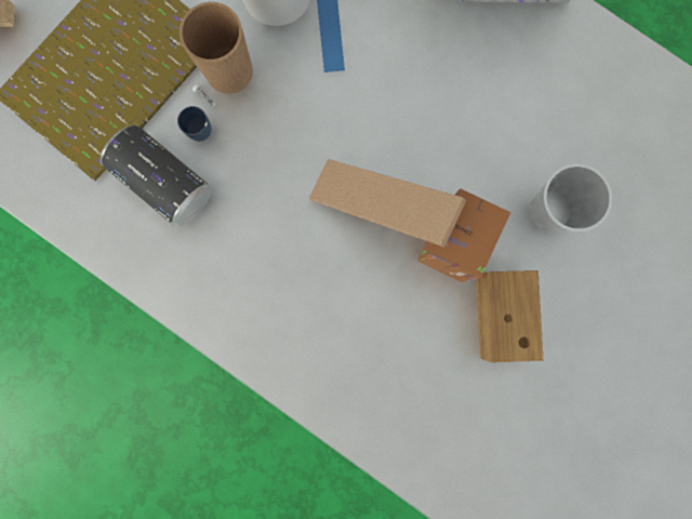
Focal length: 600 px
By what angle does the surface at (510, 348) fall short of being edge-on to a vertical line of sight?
about 90 degrees
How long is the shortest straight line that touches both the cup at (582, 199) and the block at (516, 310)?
about 5.3 centimetres
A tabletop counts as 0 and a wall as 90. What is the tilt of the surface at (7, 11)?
about 90 degrees
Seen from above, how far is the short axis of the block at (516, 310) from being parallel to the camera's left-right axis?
about 6 degrees
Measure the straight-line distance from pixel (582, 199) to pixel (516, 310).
about 16.4 centimetres
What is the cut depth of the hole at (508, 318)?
about 0.5 centimetres
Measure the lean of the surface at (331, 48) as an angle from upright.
about 90 degrees
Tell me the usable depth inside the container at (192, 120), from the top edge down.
about 3.4 centimetres
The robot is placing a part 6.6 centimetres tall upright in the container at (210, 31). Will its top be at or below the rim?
yep
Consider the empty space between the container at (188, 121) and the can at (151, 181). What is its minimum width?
about 2.8 centimetres
